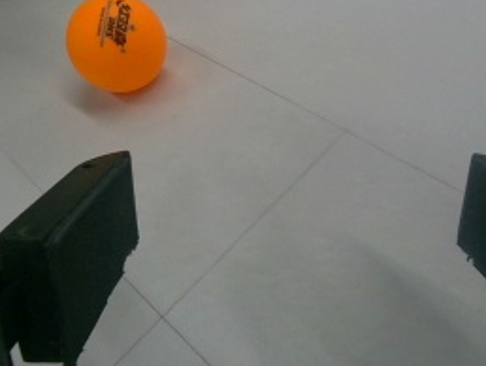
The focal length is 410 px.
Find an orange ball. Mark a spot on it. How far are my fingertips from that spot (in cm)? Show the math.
Where the fingertips would meet: pixel (291, 178), depth ≈ 11.2 cm
Orange ball: pixel (113, 31), depth ≈ 15.4 cm
Forward = object depth - fingertip depth = 15.4 - 11.2 = 4.2 cm
Right of the fingertips ≈ -6.4 cm
Down from the fingertips ≈ -5.3 cm
Total distance = √(forward² + right² + down²) = √(4.2² + (-6.4)² + (-5.3)²) = 9.3 cm
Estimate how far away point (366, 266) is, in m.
0.123
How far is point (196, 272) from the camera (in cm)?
12.6
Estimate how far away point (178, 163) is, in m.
0.154
